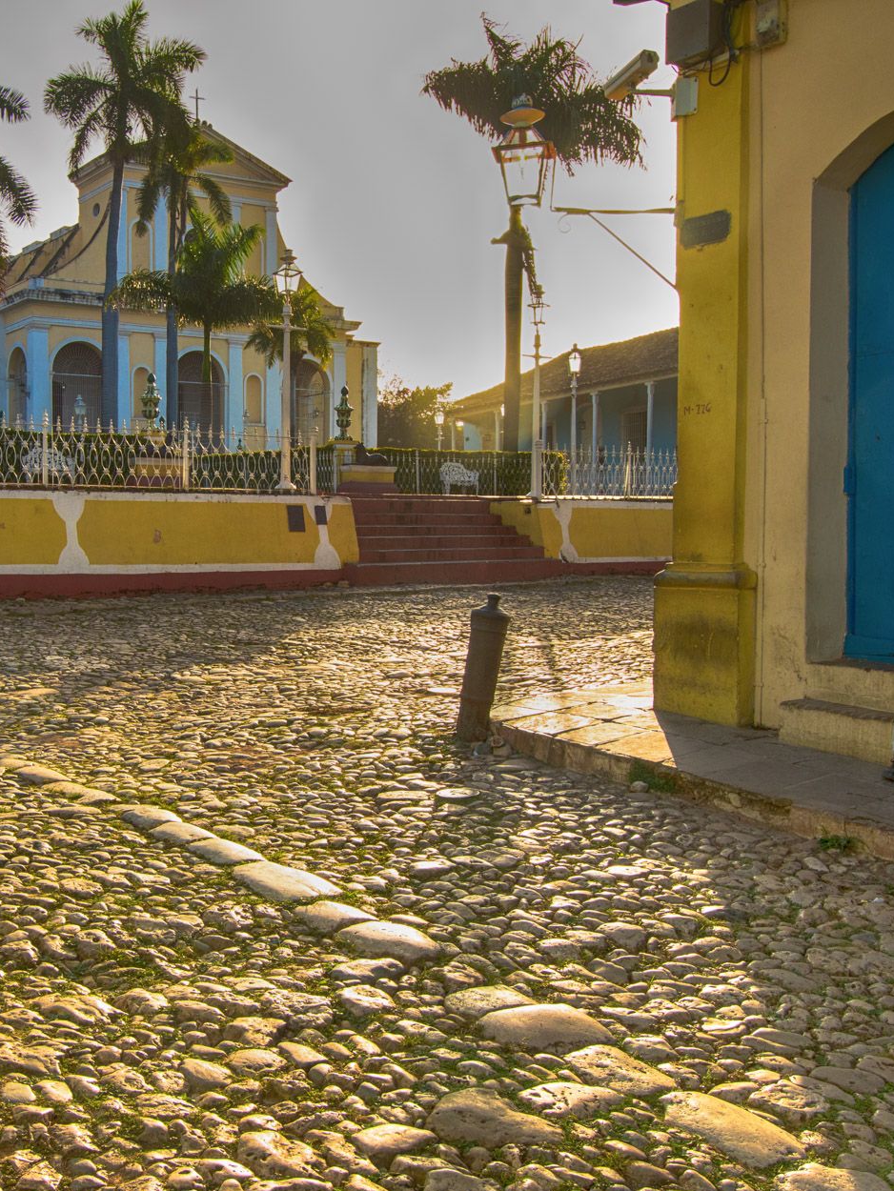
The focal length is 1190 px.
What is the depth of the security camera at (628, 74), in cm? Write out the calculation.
Endpoints: (655, 51), (608, 98)
Actual span ≈ 36.5 cm
Span in pixels = √((655 - 608)² + (98 - 51)²) = 66 px
Distance = focal length · actual span / span in pixels = 1190 · 36.5 / 66 = 658.1 cm
